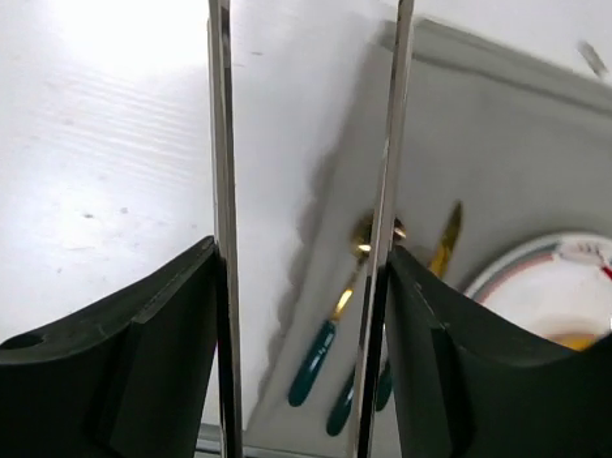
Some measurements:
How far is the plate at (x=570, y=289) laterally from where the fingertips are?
21.8cm to the right.
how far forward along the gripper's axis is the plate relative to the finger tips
Around 13.3cm.
